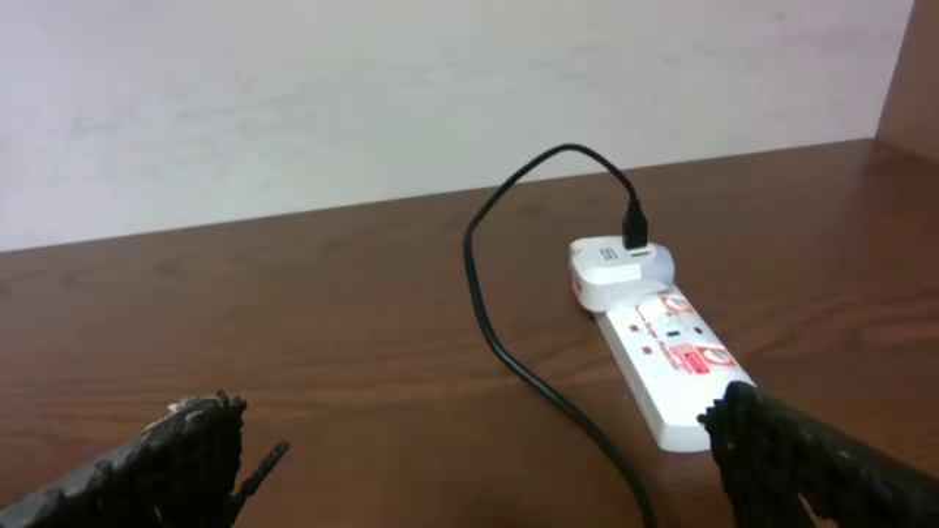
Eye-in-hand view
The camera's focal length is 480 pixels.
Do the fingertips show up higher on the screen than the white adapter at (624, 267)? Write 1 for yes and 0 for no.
0

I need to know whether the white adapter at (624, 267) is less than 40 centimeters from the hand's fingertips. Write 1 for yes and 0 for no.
1

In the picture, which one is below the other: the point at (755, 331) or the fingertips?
the fingertips

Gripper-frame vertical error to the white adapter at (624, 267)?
down by 7.1 centimeters

